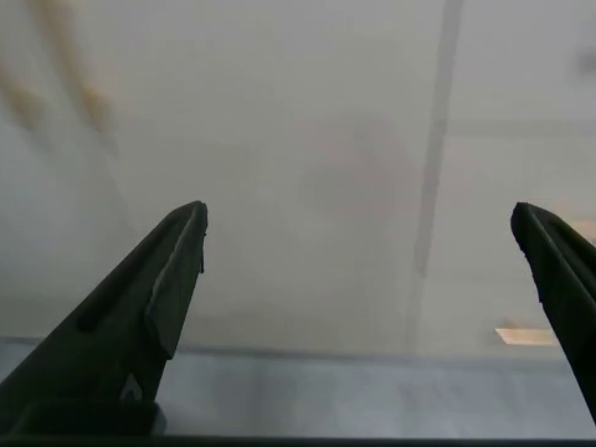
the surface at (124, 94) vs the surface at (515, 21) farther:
the surface at (124, 94)
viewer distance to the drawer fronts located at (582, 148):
364 millimetres
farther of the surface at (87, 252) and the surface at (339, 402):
the surface at (339, 402)
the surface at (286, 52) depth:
349 millimetres
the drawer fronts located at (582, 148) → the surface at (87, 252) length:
597 millimetres
